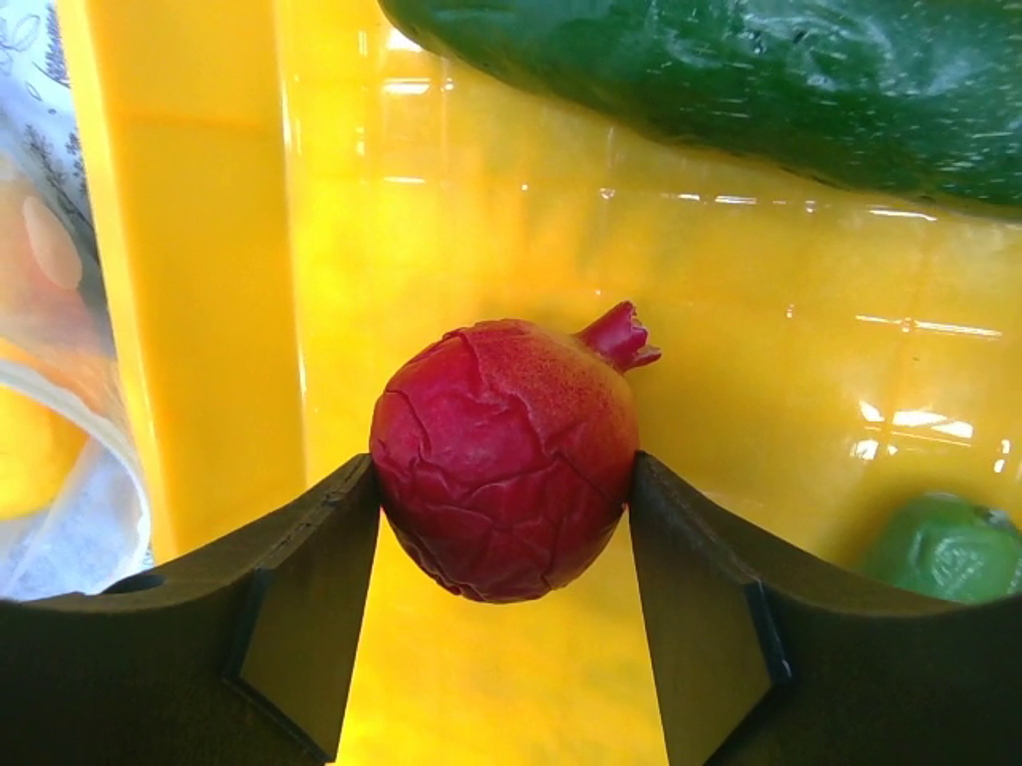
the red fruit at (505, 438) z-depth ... 4.9 inches
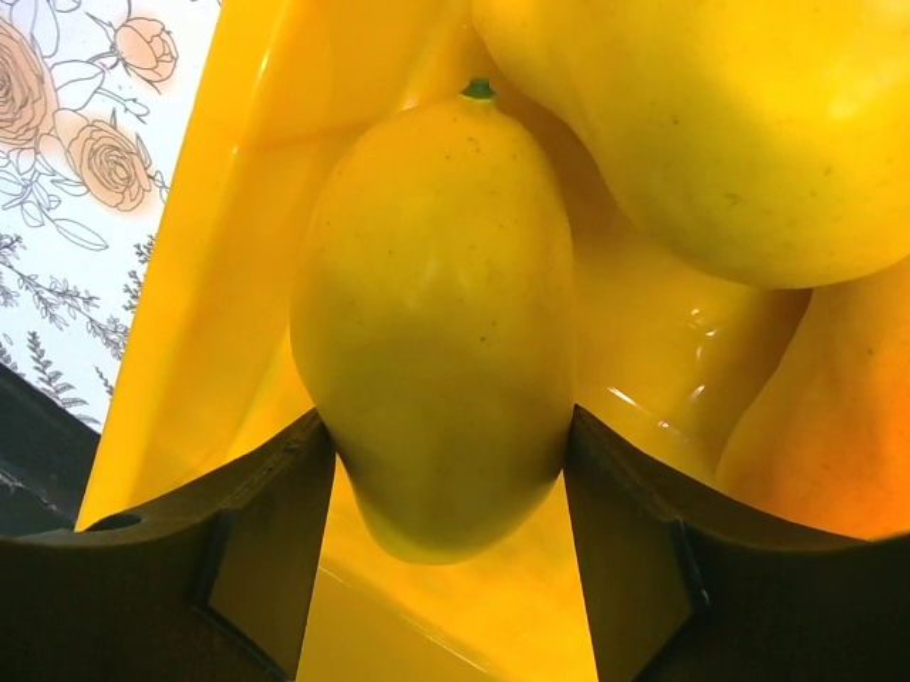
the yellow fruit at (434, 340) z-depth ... 4.0 inches
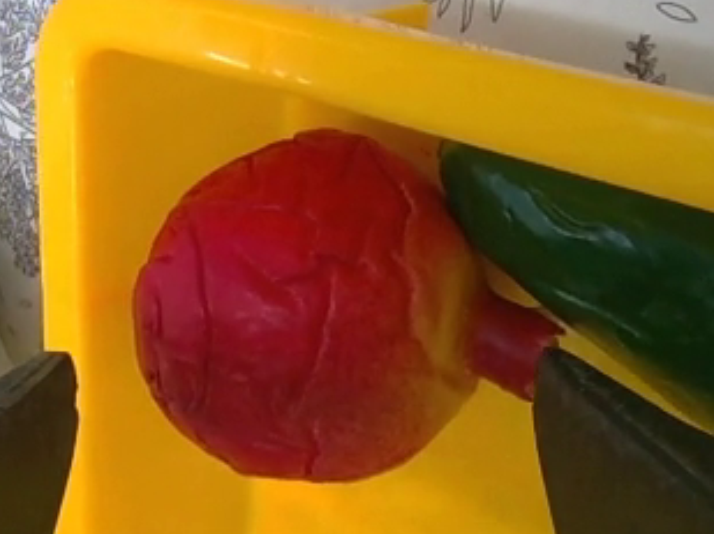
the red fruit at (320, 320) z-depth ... 5.8 inches
